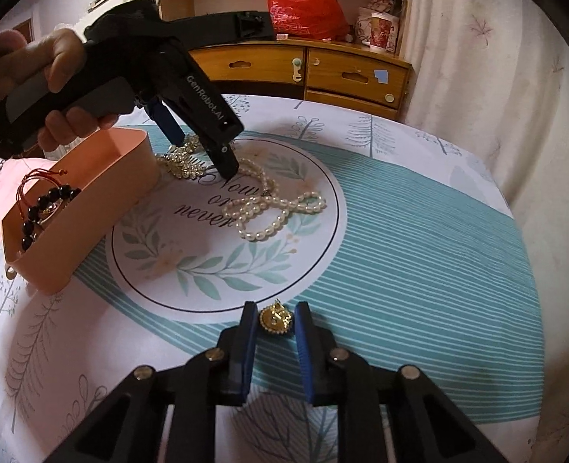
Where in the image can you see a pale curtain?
(487, 76)

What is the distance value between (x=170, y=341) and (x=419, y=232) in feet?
0.636

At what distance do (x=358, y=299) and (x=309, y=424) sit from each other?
78 mm

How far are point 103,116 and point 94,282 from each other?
11.9 cm

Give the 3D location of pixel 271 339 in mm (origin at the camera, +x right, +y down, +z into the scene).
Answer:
(-7, 58, 118)

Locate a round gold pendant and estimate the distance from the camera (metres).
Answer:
(275, 320), 0.120 metres

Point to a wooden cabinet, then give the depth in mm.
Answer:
[351,76], 648 mm

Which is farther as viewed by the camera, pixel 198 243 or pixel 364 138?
pixel 364 138

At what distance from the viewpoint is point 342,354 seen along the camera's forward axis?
74mm

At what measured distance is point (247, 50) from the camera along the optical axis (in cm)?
66.7

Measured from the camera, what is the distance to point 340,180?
20.6 cm

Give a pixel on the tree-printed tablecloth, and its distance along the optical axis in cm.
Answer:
(409, 228), 17.3 cm

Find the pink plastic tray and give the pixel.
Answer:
(92, 196)

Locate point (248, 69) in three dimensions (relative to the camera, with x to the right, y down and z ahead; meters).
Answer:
(-0.126, -0.603, 0.724)

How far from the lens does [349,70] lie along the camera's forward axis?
2.085 ft

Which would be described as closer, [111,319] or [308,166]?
[111,319]

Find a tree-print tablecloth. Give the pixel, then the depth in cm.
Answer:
(429, 250), 15.9 cm

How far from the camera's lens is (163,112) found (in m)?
0.197

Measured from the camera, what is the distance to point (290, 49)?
2.081 feet

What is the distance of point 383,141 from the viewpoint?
0.263 meters

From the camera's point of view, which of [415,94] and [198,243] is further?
[415,94]

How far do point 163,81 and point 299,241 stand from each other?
136mm

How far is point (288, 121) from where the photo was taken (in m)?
0.282
